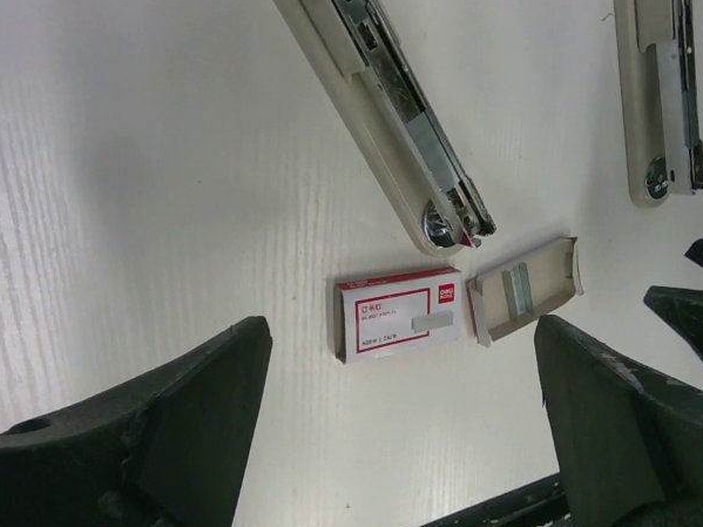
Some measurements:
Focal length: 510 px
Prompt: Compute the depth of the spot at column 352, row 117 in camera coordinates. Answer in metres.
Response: I'd say 0.222 m.

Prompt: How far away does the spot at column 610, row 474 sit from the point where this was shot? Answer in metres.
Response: It's about 0.089 m away.

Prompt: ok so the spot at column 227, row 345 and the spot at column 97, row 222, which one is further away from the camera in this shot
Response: The spot at column 97, row 222.

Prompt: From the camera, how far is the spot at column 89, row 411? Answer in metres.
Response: 0.086 m or so.

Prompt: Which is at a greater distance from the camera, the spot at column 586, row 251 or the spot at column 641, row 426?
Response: The spot at column 586, row 251, I'd say.

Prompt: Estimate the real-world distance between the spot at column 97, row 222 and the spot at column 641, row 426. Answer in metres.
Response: About 0.192 m, straight-line.

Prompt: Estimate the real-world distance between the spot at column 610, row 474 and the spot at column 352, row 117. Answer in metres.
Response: It's about 0.174 m.

